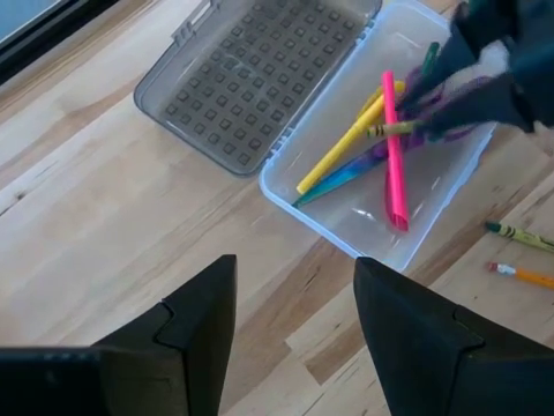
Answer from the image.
Tell me how far into the scene the yellow stick @ <341, 146> sits, measured from the camera. Answer in m.
Answer:
Close to 0.317 m.
Before grasping the pink pen @ <394, 162>, does the gripper need to go left? Reply YES or NO.
Answer:
NO.
tcp to the pink pen @ <394, 162> along the approach axis, how far
Answer in m.
Answer:
Roughly 0.213 m ahead of the tips.
left or right for the yellow stick @ <341, 146>
Answer:
Right for the yellow stick @ <341, 146>.
